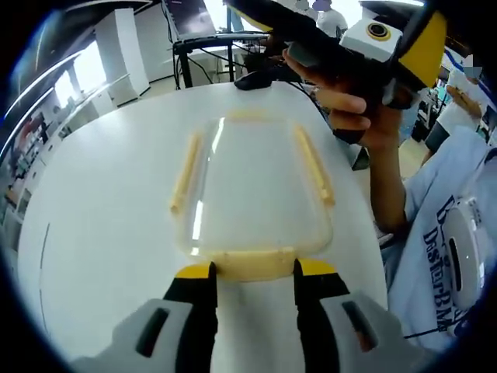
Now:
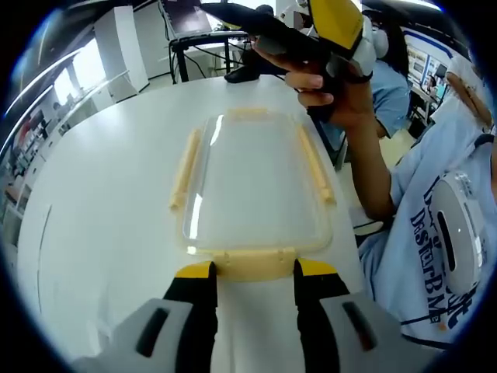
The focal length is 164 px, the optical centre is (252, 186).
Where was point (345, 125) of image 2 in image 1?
[372, 146]
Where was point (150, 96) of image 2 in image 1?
[153, 102]
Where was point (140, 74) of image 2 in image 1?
[141, 77]
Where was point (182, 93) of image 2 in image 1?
[187, 99]
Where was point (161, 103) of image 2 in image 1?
[165, 111]
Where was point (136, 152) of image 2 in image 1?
[139, 169]
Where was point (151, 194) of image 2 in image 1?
[161, 225]
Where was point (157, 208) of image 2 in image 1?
[171, 243]
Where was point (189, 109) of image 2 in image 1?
[198, 119]
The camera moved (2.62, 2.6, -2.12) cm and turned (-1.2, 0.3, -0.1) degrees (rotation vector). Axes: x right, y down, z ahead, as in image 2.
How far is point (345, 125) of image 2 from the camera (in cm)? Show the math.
Match in image 1: (372, 146)
Lens distortion: too large to triangulate
Estimated depth ≈ 18.2 cm
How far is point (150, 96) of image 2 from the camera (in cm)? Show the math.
Match in image 1: (153, 102)
Lens distortion: too large to triangulate
Estimated depth ≈ 36.5 cm
